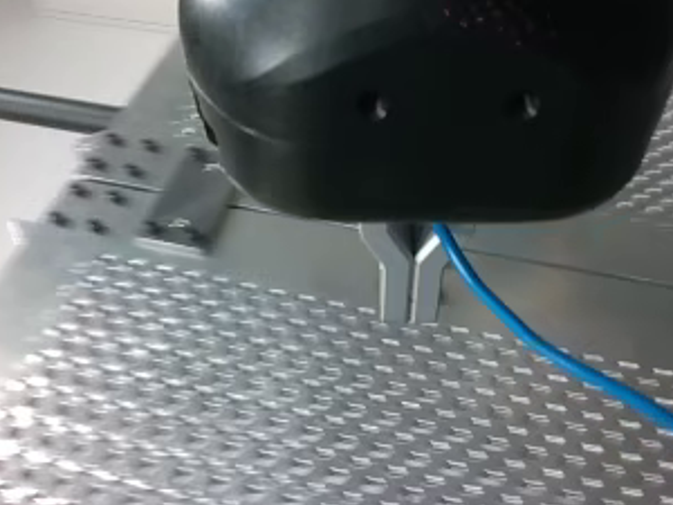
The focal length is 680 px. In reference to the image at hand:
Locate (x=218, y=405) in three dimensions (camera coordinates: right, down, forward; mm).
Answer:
(-68, 88, 392)

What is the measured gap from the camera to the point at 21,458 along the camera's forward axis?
1.228ft

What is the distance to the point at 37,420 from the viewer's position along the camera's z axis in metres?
0.390

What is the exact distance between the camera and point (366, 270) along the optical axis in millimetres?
455

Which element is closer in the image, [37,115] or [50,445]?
[50,445]

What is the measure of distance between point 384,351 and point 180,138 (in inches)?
10.19

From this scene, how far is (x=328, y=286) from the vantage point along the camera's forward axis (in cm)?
44.8

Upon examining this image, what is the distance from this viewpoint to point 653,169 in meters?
0.512

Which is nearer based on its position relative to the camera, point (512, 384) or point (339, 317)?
point (512, 384)

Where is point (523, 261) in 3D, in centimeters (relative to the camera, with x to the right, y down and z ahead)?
(12.6, 0.6, 45.6)

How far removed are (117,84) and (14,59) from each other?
1.062ft

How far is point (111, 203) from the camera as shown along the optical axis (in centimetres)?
50.7

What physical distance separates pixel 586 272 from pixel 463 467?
0.166 meters

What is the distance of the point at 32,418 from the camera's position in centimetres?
39.1

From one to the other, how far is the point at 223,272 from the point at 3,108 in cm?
32.9

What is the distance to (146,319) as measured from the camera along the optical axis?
0.434 meters

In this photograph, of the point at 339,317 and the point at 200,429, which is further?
the point at 339,317
